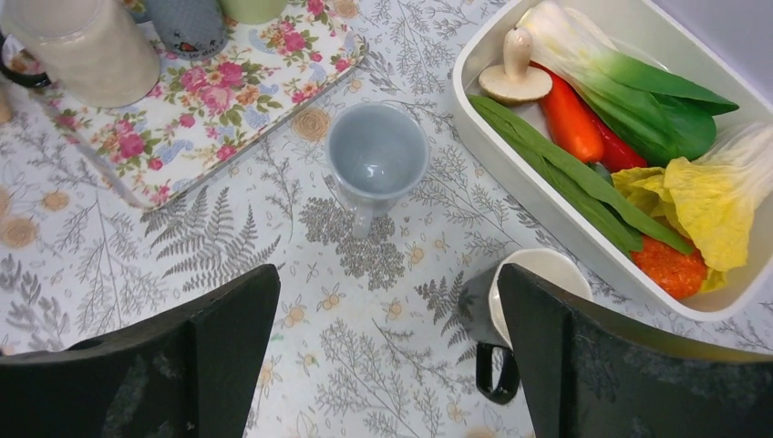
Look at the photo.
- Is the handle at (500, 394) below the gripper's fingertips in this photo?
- Yes.
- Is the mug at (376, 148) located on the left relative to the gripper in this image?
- Yes
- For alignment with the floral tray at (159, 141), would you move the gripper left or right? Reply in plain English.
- Pretty sure it's left.
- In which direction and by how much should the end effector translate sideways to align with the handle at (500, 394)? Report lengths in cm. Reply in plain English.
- From here, 8.2 centimeters to the right.
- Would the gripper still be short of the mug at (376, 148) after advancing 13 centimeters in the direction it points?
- Yes
